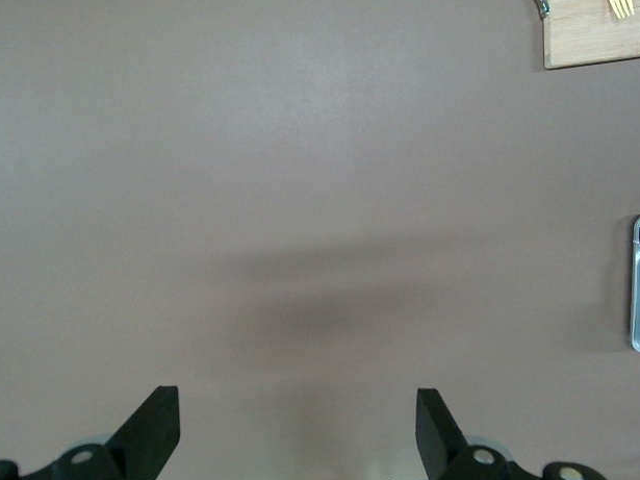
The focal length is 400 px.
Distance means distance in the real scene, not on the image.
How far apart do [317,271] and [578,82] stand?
42.0 centimetres

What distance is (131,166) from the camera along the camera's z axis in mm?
550

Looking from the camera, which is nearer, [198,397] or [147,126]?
[147,126]

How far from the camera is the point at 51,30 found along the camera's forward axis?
0.52 meters

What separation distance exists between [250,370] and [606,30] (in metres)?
0.66

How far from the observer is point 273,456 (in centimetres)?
63.4

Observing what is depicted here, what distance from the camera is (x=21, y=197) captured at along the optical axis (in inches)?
22.17

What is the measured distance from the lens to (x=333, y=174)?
54.5 centimetres

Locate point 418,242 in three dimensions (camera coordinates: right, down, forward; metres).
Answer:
(0.138, 0.003, 0.560)

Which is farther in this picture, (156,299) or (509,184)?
(156,299)

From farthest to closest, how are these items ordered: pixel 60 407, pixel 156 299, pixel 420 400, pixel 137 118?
pixel 60 407, pixel 156 299, pixel 137 118, pixel 420 400

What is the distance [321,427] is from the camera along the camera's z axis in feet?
2.04

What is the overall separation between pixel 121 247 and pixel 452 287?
1.555 ft

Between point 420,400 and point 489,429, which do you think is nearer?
point 420,400

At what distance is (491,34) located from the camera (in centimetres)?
50.5

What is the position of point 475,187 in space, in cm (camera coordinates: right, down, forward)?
(21.0, -7.0, 54.3)

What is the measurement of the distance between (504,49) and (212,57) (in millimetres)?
372

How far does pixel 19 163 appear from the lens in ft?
1.82

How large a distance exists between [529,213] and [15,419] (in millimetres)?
835

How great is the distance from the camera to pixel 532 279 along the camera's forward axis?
56.6 centimetres

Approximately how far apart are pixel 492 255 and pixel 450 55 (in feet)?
0.89

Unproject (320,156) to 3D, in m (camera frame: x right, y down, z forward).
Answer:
(0.000, -0.111, 0.541)

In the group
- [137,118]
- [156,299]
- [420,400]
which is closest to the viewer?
[420,400]
